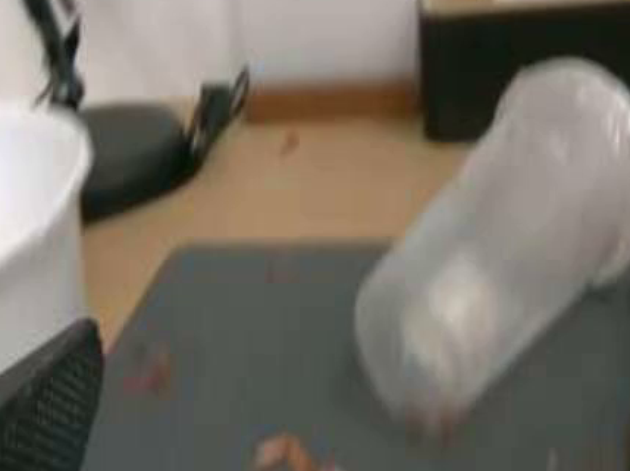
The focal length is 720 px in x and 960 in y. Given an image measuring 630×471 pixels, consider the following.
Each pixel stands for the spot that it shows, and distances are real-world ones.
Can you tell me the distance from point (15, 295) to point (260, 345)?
13.6 centimetres

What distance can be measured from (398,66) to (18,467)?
1.810 ft

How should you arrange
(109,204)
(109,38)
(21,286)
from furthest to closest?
(109,38), (109,204), (21,286)

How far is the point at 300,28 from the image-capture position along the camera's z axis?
24.38 inches

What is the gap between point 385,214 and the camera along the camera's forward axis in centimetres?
47.2

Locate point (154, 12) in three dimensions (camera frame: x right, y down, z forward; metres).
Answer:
(-0.149, -0.156, 0.675)

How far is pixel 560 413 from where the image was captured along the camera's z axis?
305mm

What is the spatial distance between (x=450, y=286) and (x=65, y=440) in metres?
0.208

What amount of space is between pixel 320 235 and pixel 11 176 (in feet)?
0.600

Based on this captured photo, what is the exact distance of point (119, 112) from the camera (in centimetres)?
61.0

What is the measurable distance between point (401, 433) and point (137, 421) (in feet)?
0.408

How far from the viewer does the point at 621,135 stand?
0.325 metres

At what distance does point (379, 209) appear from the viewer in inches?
18.90

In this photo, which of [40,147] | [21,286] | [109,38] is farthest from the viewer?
[109,38]

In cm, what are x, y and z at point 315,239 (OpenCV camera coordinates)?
(0.0, 0.3, 45.6)

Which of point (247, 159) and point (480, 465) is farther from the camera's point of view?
point (247, 159)

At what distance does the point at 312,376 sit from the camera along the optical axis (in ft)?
1.137

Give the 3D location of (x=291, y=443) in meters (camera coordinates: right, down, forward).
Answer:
(-0.010, 0.068, 0.311)

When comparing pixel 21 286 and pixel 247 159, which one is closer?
pixel 21 286

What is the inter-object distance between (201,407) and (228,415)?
0.052 feet

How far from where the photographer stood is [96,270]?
0.462 metres

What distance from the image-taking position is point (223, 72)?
26.77 inches

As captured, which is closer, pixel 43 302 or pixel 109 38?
pixel 43 302
